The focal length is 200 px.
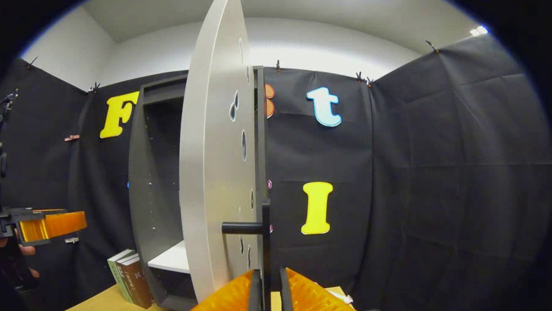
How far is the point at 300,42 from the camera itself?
1249mm

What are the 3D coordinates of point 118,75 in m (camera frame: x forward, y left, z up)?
(0.771, 0.890, 0.582)

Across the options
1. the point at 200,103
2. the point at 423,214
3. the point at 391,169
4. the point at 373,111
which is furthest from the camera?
the point at 373,111

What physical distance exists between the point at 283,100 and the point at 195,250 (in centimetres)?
104.5

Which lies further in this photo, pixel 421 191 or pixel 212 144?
pixel 421 191

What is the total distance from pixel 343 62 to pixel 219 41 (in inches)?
56.59

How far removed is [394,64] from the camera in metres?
1.36

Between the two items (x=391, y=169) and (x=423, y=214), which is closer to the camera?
(x=423, y=214)

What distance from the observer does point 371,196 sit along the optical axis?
1.08m

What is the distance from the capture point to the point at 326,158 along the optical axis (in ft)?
3.44

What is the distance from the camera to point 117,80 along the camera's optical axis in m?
0.77

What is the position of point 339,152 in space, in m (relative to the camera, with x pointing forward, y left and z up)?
(1.064, -0.356, 0.024)

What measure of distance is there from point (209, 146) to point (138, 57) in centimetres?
128.7

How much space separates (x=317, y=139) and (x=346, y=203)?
44.9cm

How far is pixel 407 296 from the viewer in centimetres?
57.0

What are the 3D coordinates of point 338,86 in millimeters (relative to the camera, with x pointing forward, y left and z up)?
(1131, -395, 507)

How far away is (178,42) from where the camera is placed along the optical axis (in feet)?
3.16

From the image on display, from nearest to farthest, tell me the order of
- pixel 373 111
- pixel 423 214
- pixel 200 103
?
pixel 200 103, pixel 423 214, pixel 373 111

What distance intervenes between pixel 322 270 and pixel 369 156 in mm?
842

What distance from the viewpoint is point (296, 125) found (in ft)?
3.40

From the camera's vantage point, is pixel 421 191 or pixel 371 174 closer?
pixel 421 191

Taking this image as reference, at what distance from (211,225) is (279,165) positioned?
905mm

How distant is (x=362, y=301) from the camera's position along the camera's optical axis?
0.86m
